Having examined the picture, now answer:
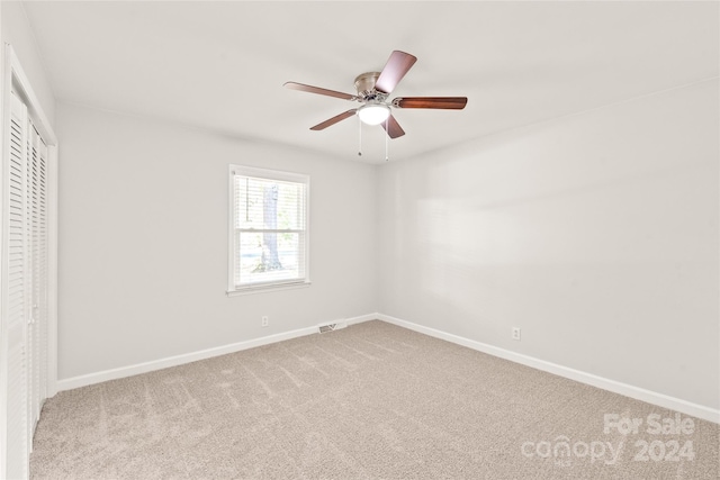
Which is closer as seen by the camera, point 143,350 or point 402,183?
point 143,350

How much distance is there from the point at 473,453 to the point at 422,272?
2631 mm

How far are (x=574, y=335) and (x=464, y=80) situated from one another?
2451 mm

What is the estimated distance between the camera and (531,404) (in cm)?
263

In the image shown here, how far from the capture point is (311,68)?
2260mm

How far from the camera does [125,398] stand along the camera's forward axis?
2.68 m

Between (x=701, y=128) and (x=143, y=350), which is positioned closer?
(x=701, y=128)

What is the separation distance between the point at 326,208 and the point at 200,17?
297 centimetres

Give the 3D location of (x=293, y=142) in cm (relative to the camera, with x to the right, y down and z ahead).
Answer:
(-79, -116, 398)

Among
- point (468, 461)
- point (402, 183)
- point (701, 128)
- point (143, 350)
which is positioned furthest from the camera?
point (402, 183)

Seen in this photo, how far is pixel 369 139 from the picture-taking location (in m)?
3.84

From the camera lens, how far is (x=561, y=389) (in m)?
2.87

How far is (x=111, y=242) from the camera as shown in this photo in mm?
3049

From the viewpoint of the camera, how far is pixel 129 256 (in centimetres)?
314

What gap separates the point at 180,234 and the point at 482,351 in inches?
137

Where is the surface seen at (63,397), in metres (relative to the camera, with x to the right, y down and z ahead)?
(-2.36, 1.25, 2.69)

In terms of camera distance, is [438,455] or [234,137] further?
[234,137]

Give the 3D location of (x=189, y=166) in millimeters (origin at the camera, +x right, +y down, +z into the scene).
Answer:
(-1749, -750, 3461)

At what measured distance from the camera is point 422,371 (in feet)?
10.7

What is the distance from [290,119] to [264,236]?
4.89ft

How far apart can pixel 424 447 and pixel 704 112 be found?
3040 mm

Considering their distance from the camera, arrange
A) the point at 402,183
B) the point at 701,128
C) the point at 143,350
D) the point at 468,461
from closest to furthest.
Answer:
the point at 468,461, the point at 701,128, the point at 143,350, the point at 402,183

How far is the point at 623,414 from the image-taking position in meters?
2.49
